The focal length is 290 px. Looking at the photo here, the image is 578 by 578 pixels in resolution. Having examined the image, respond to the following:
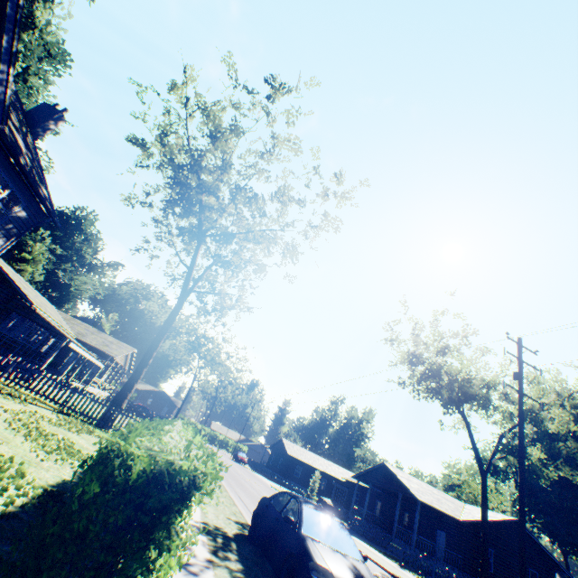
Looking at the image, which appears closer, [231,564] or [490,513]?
[231,564]

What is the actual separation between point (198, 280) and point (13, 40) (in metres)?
15.3

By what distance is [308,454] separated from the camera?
53094 millimetres

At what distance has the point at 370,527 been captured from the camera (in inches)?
1068

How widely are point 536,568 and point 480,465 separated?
15273 millimetres

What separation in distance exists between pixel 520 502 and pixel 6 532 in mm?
15813

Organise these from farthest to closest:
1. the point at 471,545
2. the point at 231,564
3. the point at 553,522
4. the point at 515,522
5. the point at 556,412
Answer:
the point at 553,522
the point at 515,522
the point at 471,545
the point at 556,412
the point at 231,564

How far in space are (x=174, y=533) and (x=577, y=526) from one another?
5024 cm

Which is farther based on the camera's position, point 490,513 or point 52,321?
point 490,513

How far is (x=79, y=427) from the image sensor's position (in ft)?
41.0

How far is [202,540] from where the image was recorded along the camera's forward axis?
644 centimetres

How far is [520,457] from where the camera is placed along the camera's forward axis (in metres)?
12.2

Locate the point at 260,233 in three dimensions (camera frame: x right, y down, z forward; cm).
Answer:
(-179, -349, 1816)

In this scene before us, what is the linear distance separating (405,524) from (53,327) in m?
40.9

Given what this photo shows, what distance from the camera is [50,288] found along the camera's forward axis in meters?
61.4

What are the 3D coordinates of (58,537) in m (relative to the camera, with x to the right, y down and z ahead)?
(-1.91, 2.05, 2.39)

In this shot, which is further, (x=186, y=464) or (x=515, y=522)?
(x=515, y=522)

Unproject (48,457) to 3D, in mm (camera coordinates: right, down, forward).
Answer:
(-5944, 4159, 7137)

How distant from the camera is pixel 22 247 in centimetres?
4897

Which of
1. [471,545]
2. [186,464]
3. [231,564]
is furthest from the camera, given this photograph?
[471,545]

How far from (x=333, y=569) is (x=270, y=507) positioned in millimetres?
3099

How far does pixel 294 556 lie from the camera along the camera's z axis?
5691 mm

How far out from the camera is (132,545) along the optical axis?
2283 millimetres
